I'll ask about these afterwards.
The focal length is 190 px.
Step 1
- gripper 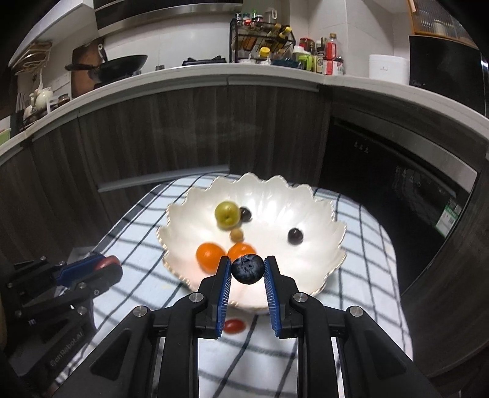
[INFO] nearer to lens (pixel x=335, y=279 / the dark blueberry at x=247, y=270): the dark blueberry at x=247, y=270
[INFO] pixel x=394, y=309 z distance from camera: 19 cm
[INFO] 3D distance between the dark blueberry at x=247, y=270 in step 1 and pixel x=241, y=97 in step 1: 63 cm
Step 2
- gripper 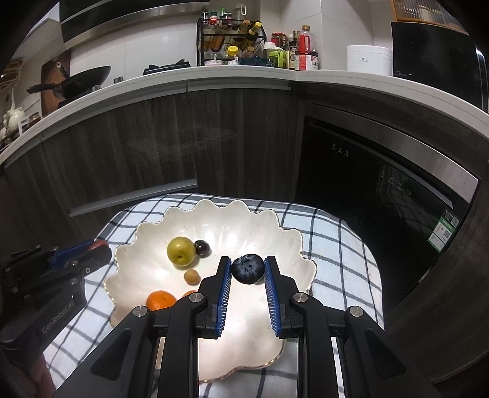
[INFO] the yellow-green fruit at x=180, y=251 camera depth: 27 cm
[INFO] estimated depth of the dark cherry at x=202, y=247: 30 cm
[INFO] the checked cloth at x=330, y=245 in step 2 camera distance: 33 cm
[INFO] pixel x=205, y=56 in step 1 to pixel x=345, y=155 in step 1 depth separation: 22 cm
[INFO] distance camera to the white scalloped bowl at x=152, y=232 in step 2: 30 cm
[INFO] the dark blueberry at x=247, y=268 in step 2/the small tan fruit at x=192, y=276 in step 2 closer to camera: the dark blueberry
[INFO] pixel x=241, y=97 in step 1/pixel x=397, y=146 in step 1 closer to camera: pixel x=397, y=146 in step 1
